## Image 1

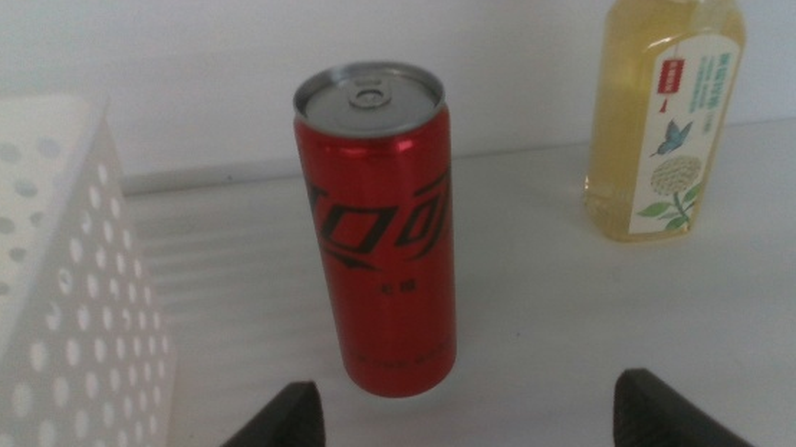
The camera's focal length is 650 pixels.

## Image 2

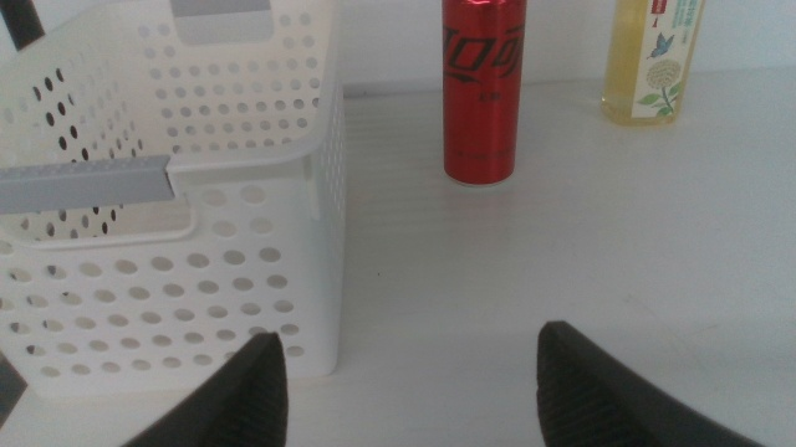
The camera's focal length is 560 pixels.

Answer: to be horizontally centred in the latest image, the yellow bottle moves left.
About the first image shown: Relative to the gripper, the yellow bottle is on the right.
